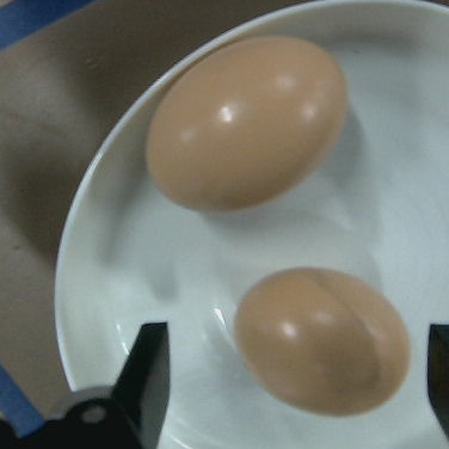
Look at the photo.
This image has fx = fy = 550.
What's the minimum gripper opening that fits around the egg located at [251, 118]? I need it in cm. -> 6 centimetres.
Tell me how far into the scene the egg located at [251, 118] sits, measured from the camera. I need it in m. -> 0.14 metres.
